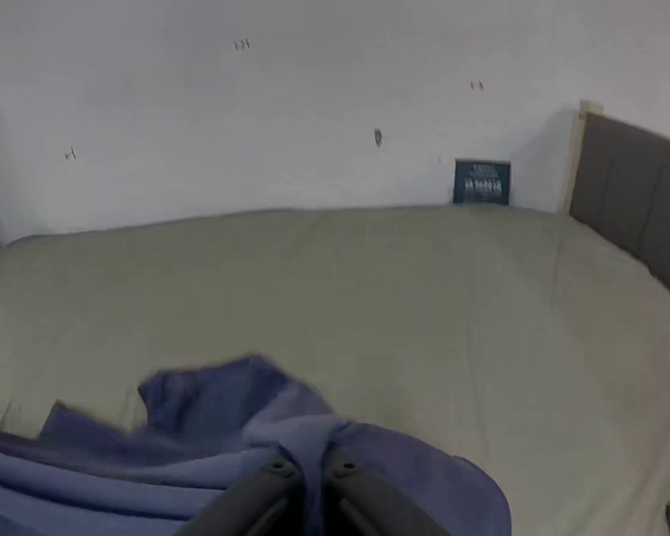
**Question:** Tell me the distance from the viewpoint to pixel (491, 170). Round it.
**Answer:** Depth: 90 centimetres.

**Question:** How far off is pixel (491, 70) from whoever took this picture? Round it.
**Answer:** Roughly 76 centimetres.

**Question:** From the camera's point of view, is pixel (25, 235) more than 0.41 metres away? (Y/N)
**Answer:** Y.

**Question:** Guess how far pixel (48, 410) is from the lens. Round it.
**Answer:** About 31 centimetres.

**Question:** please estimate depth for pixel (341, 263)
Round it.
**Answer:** Pixel (341, 263) sits about 63 centimetres away.

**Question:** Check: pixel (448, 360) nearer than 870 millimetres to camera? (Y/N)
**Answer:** Y.

